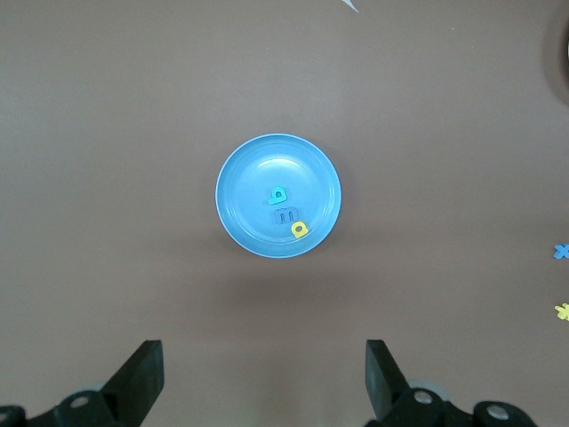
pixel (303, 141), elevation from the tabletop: 2.4 cm.
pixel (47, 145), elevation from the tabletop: 0.0 cm.
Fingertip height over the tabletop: 41.2 cm.
